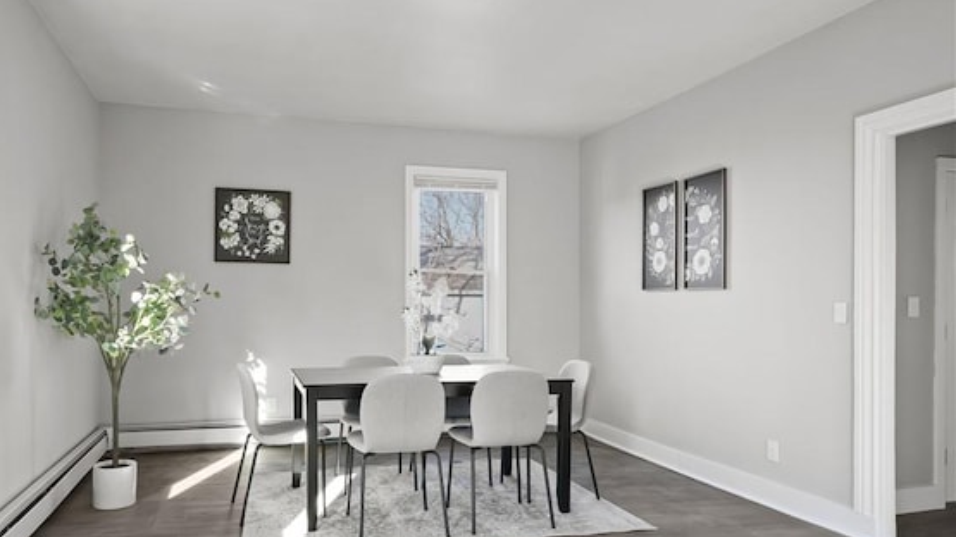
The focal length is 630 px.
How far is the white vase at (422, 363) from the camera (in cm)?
406.2
